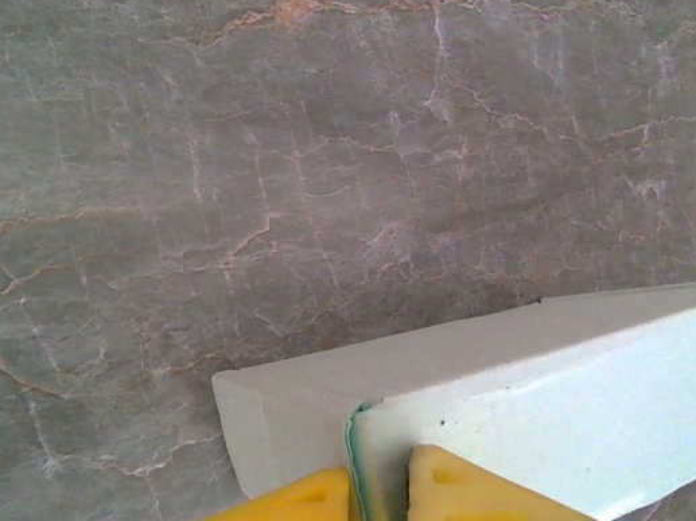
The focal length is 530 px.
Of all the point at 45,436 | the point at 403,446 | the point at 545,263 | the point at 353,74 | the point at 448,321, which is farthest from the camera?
the point at 545,263

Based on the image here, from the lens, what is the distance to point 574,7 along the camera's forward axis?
0.817ft

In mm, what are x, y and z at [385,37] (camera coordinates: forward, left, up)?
(204, -15, 85)

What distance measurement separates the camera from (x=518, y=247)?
0.774ft

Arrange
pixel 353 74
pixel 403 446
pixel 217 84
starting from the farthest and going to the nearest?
pixel 353 74, pixel 217 84, pixel 403 446

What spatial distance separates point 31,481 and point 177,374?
0.049 m

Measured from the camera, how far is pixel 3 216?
5.93 inches

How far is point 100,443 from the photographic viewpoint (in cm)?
16.1

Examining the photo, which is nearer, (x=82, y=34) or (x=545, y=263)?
(x=82, y=34)

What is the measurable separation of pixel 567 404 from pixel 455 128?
14.1 cm

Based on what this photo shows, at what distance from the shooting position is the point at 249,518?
0.070 m

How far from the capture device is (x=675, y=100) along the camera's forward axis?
0.286m

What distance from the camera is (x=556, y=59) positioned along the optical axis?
24.4 cm

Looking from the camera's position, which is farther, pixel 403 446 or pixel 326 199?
pixel 326 199

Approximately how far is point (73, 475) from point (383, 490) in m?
0.117

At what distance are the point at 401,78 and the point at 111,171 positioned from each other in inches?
4.38

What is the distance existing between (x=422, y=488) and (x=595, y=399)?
5.4 cm

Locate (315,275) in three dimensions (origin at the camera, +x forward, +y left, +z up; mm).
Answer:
(192, 11, -6)

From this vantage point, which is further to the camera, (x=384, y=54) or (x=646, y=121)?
(x=646, y=121)

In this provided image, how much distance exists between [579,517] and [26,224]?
0.510 ft

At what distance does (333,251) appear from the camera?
195 millimetres

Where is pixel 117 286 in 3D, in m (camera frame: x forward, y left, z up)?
(0.163, 0.070, -0.008)

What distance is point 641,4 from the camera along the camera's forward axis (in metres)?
0.271
